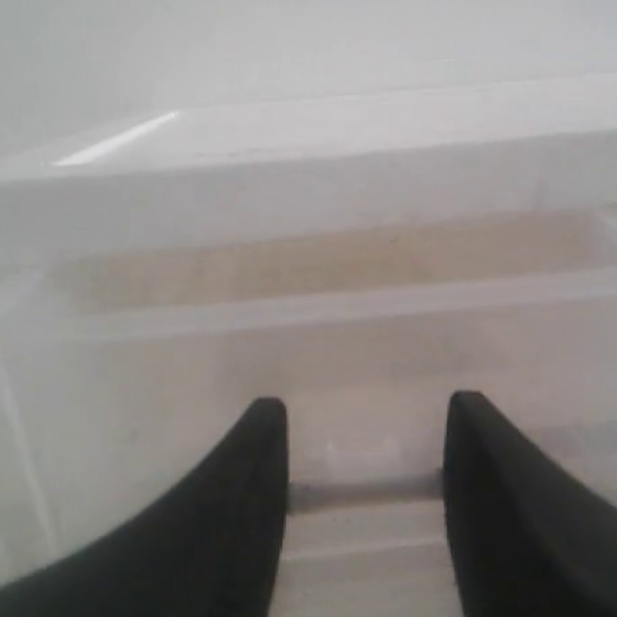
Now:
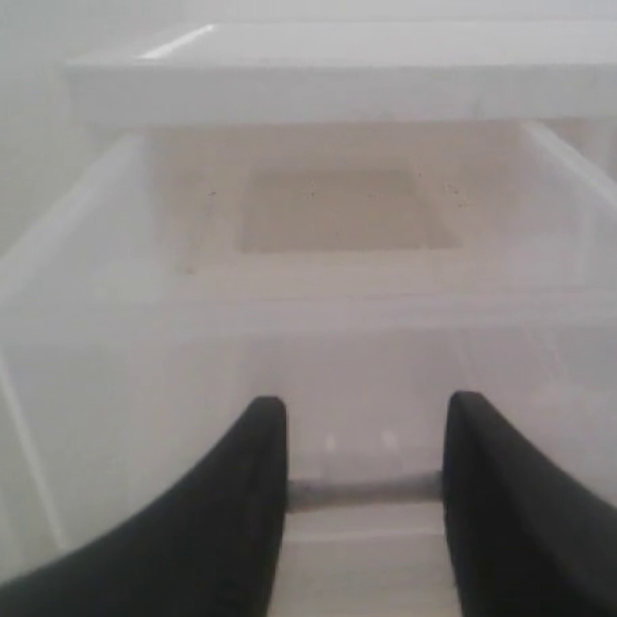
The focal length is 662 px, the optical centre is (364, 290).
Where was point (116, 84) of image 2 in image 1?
[13, 205]
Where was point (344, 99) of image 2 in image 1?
[348, 198]
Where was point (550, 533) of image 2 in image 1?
on the gripper
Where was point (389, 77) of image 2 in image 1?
[409, 164]
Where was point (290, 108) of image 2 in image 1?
[272, 217]
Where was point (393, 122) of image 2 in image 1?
[418, 224]
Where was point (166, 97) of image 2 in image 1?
[89, 217]
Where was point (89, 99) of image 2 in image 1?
out of view
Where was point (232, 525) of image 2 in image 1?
on the gripper
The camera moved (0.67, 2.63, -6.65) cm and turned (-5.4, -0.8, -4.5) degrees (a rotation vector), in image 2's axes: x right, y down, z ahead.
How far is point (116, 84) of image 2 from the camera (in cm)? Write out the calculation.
Match in image 1: (13, 205)
Lens distortion: small
Without the rotation = (13, 205) rotated by (5.4, 0.8, 4.5) degrees = (29, 114)
Shift in x = 29 - 116 = -87 px
Pixels from centre = 29 - 364 = -335 px
Depth = (focal length * move right - pixels from centre * move ahead) / shift = (662 * 0.67 - (-335) * (-6.65)) / (-87) = (443.54 - 2227.75) / (-87) = -1784.21 / (-87) = 20.5 cm
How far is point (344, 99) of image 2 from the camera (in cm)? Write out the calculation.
Match in image 1: (348, 198)
Lens distortion: small
Without the rotation = (348, 198) rotated by (5.4, 0.8, 4.5) degrees = (367, 133)
Shift in y = 133 - 99 = 34 px
Pixels from centre = 133 - 290 = -157 px
Depth = (focal length * move down - pixels from centre * move ahead) / shift = (662 * 2.63 - (-157) * (-6.65)) / 34 = (1741.06 - 1044.05) / 34 = 697.01 / 34 = 20.5 cm
